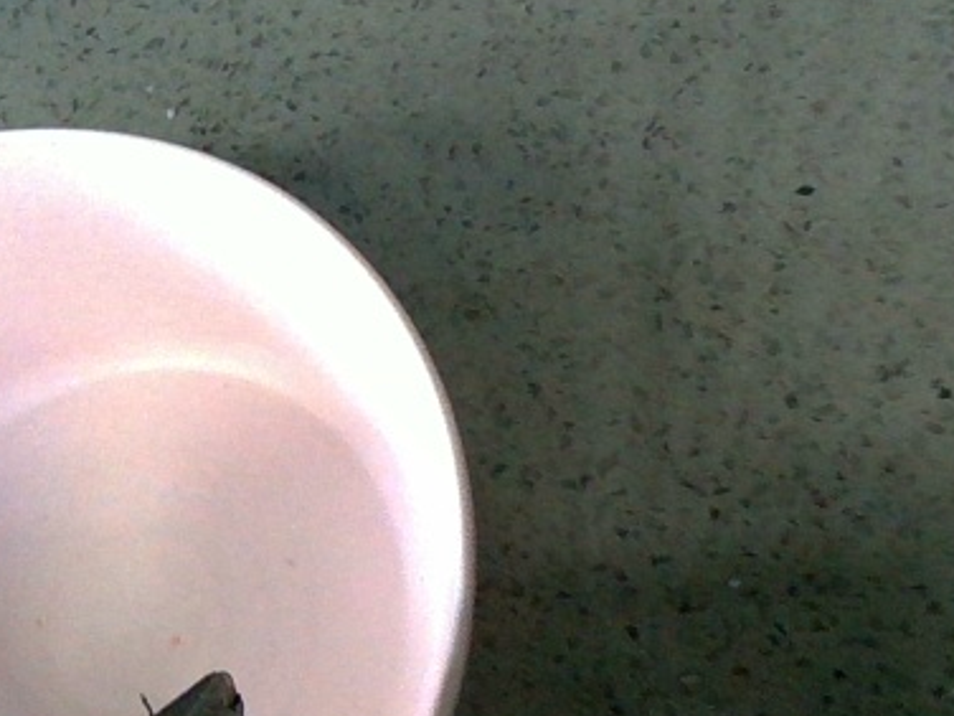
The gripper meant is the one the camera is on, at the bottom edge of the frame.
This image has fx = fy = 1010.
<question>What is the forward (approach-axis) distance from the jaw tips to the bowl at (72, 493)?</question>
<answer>2.5 inches.</answer>
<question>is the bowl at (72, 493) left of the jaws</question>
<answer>Yes.</answer>
